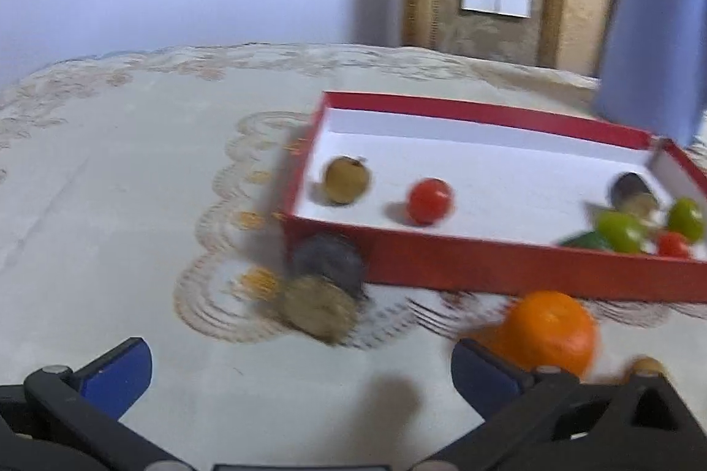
1. which direction does the red-walled tray near x=527, y=174 need to be dragged to reach the brown fruit near x=347, y=176, right or left?
A. right
B. left
B
2. which direction does the green tomato near x=622, y=229 have to move sideways to be centered in the pic?
A. left
B. right
A
3. Estimate the width of the brown fruit near x=347, y=176: is it below 50 mm?
A. Yes
B. No
A
4. If a person carried the green tomato near x=622, y=229 to the red-walled tray near x=527, y=174, would they be moving it farther from the camera or closer to the camera?
A. farther
B. closer
A
